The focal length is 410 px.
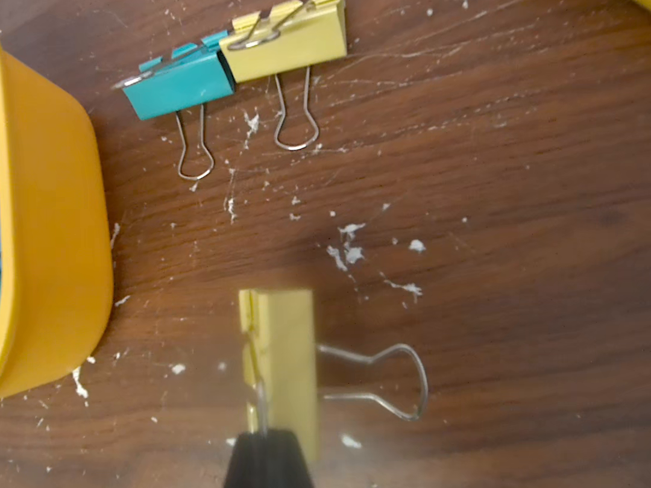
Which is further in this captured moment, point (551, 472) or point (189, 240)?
point (189, 240)

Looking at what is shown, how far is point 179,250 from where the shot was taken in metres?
0.186

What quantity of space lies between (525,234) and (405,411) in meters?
0.072

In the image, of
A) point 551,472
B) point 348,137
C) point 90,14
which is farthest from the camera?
point 90,14

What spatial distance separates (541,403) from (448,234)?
5.8 cm

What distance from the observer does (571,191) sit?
156 mm

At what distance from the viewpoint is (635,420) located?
146 millimetres

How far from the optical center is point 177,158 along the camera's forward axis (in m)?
0.193

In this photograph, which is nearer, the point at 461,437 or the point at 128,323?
the point at 461,437

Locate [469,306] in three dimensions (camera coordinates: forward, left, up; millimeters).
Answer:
(159, -49, -20)

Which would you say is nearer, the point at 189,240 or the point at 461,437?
the point at 461,437

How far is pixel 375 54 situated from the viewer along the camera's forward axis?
0.579 feet

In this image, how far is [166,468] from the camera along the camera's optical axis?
17.6 cm

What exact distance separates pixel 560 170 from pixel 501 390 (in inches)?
2.88

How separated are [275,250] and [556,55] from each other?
0.122 meters

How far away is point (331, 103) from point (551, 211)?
0.291 feet

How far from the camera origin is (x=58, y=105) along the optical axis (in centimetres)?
16.5

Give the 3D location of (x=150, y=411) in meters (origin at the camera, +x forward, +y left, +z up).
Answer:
(0.181, 0.082, -0.073)

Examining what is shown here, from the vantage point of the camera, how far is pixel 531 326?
154 mm

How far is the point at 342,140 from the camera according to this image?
0.576ft

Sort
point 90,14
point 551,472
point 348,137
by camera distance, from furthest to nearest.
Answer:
point 90,14
point 348,137
point 551,472

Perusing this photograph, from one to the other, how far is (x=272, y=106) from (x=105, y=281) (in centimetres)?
11.0

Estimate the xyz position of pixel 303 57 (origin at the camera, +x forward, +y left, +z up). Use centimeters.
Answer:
(17.2, 1.0, 7.5)
